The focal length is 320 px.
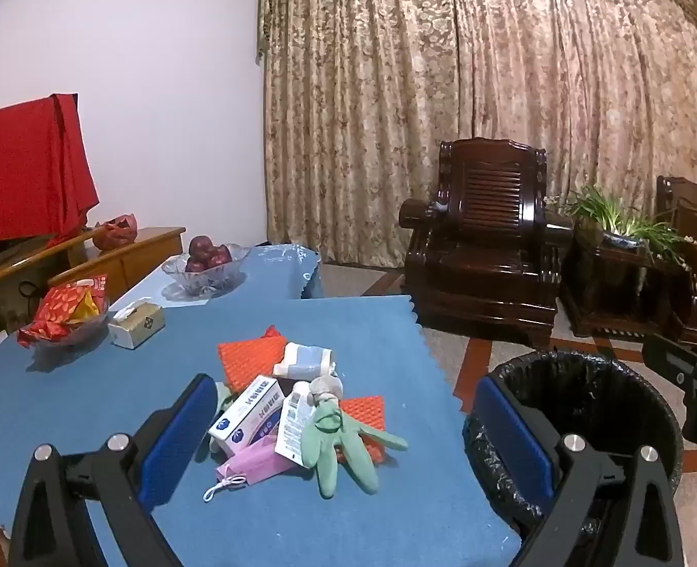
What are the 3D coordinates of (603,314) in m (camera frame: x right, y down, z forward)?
(1.377, 0.158, 1.278)

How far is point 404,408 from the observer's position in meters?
0.400

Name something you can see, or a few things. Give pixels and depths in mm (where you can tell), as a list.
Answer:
- green glove [339,440]: 319 mm
- red cloth [7,185]
- potted plant [616,222]
- tissue box [136,324]: 549 mm
- white box [242,415]: 314 mm
- crushed paper cup [305,359]: 436 mm

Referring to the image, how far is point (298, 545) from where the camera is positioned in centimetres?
21.8

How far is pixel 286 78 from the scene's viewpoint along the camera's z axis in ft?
7.449

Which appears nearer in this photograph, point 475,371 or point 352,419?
point 352,419

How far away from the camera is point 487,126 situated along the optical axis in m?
1.732

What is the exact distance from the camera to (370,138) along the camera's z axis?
219.2 centimetres

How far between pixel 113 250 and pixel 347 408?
1417 mm

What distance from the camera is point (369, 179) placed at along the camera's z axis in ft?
7.562

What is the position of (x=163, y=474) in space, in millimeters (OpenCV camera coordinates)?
(-52, 53, 64)

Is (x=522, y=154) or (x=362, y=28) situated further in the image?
(x=362, y=28)

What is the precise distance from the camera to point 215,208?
2.205m

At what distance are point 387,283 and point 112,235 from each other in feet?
5.682

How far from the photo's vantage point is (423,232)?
1521 mm

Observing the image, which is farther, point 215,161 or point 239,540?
point 215,161

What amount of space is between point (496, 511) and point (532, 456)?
0.266m

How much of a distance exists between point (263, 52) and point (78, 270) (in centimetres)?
244.7
